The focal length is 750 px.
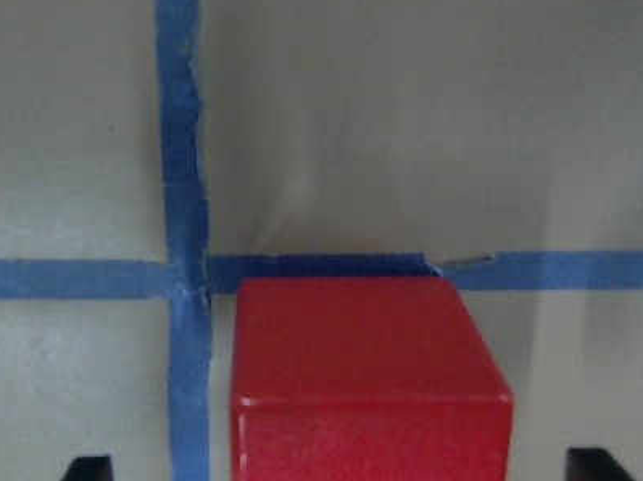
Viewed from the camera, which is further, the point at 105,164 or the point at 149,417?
the point at 149,417

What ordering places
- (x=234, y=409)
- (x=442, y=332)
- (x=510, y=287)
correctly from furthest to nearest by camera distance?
(x=510, y=287) > (x=442, y=332) > (x=234, y=409)

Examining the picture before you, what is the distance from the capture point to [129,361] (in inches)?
7.02

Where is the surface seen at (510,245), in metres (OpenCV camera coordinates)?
(0.043, 0.001, 0.174)

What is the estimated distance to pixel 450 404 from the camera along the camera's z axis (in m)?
0.131

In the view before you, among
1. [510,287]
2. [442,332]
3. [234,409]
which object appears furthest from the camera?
[510,287]

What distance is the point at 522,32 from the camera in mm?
157

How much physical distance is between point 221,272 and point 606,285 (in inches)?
3.52

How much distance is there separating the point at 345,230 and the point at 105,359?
0.065 metres

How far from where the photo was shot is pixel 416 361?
14.1 cm

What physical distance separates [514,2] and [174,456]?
133mm

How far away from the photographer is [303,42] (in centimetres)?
15.4

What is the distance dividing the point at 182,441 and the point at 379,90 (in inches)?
3.88

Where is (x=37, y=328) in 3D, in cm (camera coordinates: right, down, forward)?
(-6.6, 2.1, 17.4)

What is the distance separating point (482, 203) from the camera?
0.170 meters

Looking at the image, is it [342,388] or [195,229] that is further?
[195,229]

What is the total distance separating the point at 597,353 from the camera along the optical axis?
0.186 meters

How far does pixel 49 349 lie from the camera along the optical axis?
0.176 meters

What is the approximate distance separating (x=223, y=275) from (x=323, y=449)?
0.054 meters

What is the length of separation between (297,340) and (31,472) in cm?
8.8

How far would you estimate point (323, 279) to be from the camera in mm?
172

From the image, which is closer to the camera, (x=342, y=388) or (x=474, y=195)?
(x=342, y=388)

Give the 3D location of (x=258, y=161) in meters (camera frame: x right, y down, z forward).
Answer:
(-0.014, -0.017, 0.163)
